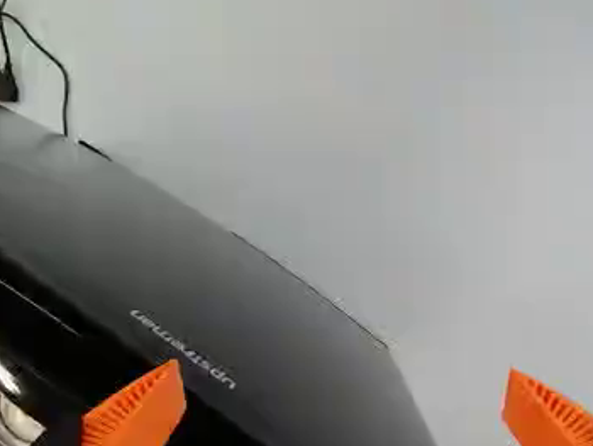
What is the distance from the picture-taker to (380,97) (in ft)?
3.240

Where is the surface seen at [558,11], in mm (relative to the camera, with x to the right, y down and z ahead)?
(614, -494, 961)

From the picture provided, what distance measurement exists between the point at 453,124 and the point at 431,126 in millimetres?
52

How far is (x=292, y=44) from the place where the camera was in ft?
3.384

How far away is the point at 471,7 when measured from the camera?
3.241 feet

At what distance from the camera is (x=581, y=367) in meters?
0.829

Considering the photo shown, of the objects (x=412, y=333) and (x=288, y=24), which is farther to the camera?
(x=288, y=24)

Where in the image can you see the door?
[195,289]

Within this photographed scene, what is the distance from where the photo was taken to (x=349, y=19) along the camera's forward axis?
1.021m

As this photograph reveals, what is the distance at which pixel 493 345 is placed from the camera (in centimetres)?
86.3

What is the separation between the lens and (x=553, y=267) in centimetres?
87.4

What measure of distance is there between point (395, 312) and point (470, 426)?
0.318 m

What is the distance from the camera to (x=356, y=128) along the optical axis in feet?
3.231

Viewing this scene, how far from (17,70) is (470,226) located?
3.747 feet

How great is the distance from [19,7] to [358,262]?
102.0 centimetres

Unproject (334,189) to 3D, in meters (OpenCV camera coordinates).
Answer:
(0.092, -0.076, 0.971)
